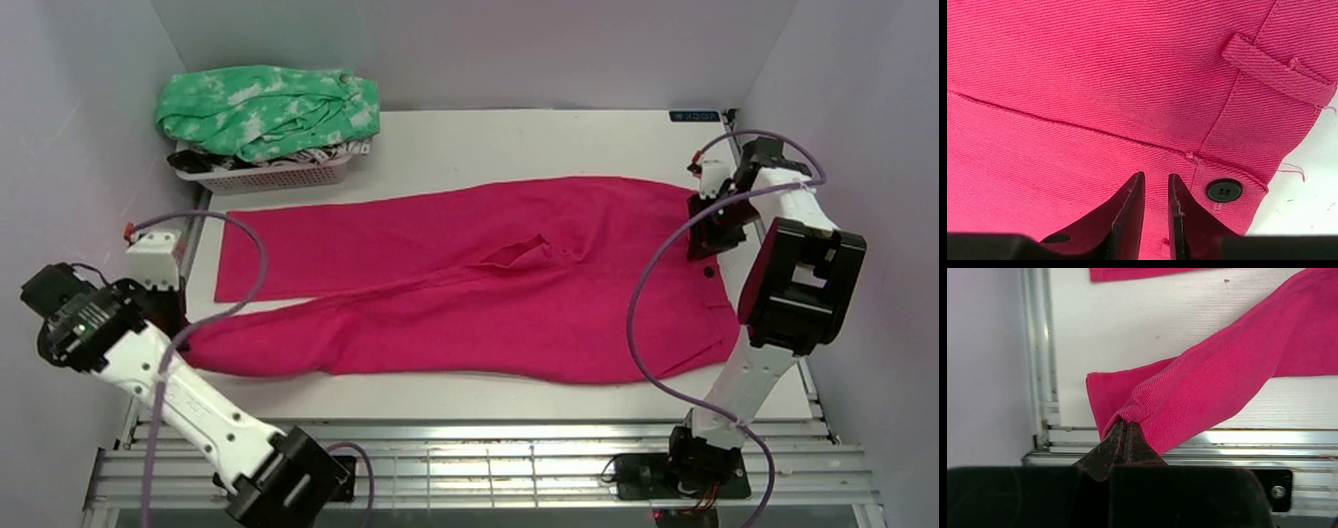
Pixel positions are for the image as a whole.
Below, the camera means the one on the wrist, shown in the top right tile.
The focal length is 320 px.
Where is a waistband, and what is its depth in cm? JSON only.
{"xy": [1260, 120], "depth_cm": 15.7}
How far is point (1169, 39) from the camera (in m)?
0.141
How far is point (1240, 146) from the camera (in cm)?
16.9
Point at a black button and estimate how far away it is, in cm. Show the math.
Location: (1224, 189)
Edges: (1205, 190), (1242, 190)
Apparent size = 1242 - 1205 = 37 px
Actual size ~ 2.1 cm
Distance from the camera = focal length * actual size / apparent size = 320 * 2.1 / 37 = 18.2 cm
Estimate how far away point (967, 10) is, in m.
0.154
